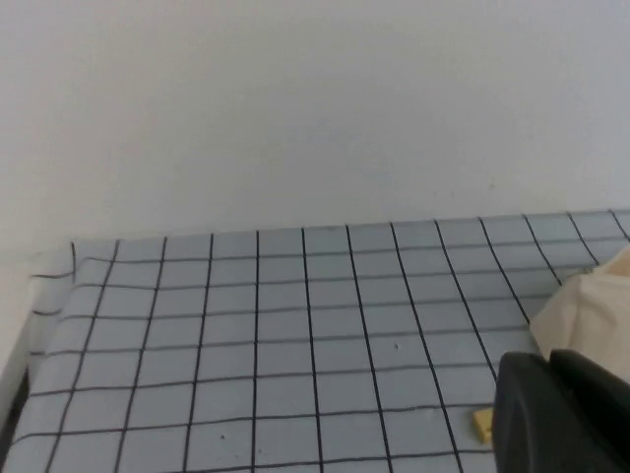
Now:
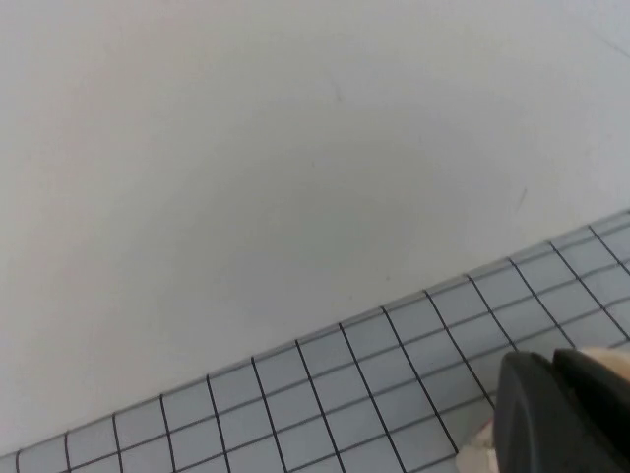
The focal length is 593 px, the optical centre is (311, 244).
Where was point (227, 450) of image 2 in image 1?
[309, 280]
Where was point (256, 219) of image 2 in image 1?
[408, 56]
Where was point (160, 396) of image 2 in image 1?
[257, 232]
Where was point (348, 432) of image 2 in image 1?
[426, 292]
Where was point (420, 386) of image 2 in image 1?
[502, 276]
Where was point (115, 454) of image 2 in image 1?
[207, 260]
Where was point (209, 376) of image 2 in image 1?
[304, 229]
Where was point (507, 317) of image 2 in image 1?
[597, 248]
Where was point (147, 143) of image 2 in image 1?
out of view
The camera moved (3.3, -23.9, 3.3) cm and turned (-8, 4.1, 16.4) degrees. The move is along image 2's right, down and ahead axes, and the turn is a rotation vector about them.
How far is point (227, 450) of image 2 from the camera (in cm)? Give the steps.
Same point in image 1: (309, 280)
Lens distortion: small
With the camera's turn undone = (309, 280) rotated by (8, -4.1, -16.4) degrees = (265, 203)
Parallax in y = 203 - 450 = -247 px
Pixels from centre = 203 - 244 = -41 px
Depth = (focal length * move down - pixels from centre * move ahead) / parallax = (593 * (-23.9) - (-41) * 3.3) / (-247) = (-14172.7 - (-135.3)) / (-247) = -14037.4 / (-247) = 56.8 cm
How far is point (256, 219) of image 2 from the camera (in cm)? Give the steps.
Same point in image 1: (408, 56)
Lens distortion: small
With the camera's turn undone = (408, 56) rotated by (8, -4.1, -16.4) degrees = (298, -53)
Parallax in y = -53 - 219 = -272 px
Pixels from centre = -53 - 244 = -297 px
Depth = (focal length * move down - pixels from centre * move ahead) / parallax = (593 * (-23.9) - (-297) * 3.3) / (-272) = (-14172.7 - (-980.1)) / (-272) = -13192.6 / (-272) = 48.5 cm
